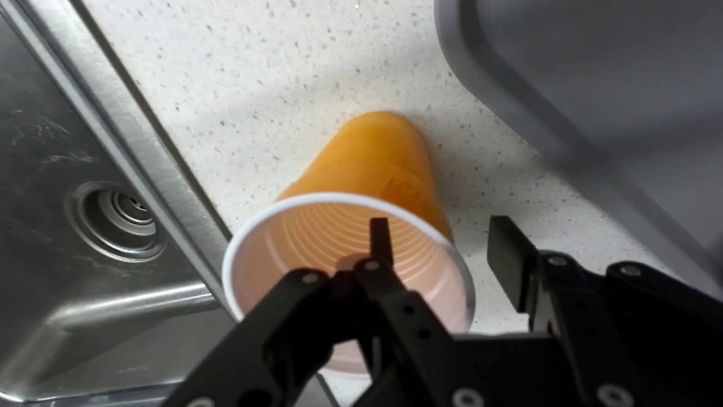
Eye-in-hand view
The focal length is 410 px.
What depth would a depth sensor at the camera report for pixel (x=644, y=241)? 250 millimetres
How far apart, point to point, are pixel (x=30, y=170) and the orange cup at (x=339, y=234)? 419 millimetres
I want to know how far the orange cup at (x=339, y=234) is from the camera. 214 millimetres
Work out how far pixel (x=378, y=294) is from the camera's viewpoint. 108 millimetres
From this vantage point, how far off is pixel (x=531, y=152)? 240 millimetres
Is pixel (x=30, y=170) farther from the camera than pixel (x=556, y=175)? yes
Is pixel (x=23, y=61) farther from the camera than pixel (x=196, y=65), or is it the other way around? pixel (x=23, y=61)
